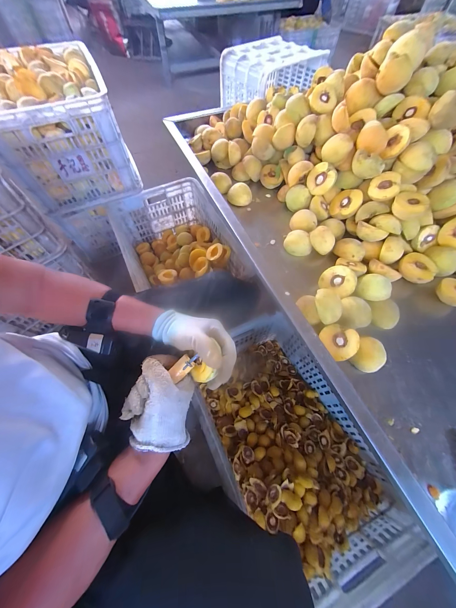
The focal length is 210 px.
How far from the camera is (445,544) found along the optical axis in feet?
0.816

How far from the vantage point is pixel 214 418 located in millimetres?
631

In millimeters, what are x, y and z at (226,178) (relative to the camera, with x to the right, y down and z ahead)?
(-5, -361, 607)

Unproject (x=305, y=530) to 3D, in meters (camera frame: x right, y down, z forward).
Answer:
(0.155, 0.454, 0.421)

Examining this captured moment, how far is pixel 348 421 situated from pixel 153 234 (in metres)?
0.999

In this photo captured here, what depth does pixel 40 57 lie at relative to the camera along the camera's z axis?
689mm

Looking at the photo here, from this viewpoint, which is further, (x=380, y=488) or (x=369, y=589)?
(x=380, y=488)

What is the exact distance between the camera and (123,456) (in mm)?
287

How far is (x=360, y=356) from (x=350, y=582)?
40.4cm

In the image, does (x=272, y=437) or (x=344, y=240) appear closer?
(x=344, y=240)

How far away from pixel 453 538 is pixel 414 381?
0.205m

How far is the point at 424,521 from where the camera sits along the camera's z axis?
25.6 cm

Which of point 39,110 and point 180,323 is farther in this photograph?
point 39,110

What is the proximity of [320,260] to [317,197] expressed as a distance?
6.71 inches

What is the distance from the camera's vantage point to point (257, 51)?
84.4cm

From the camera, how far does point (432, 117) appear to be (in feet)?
1.436

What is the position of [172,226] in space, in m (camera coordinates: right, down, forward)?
(-0.258, -0.360, 0.976)

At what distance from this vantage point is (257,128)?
57.6 centimetres

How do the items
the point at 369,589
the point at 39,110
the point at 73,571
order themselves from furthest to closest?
the point at 39,110 → the point at 369,589 → the point at 73,571

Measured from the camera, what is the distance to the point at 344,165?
51.0 cm

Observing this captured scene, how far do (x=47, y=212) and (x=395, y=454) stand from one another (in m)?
1.092

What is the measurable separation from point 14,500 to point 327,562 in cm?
55.1

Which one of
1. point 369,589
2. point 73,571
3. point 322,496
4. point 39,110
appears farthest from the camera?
point 39,110
